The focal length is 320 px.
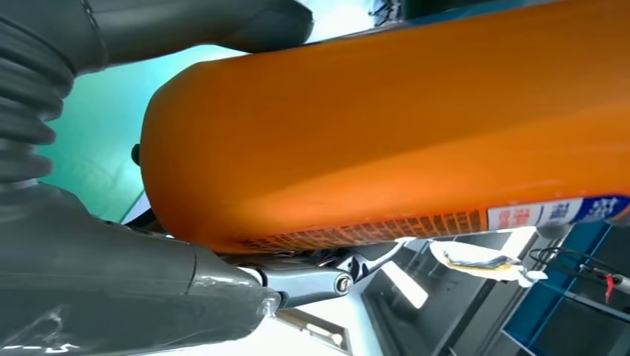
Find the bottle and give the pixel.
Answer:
(408,126)

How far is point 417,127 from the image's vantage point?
82 millimetres
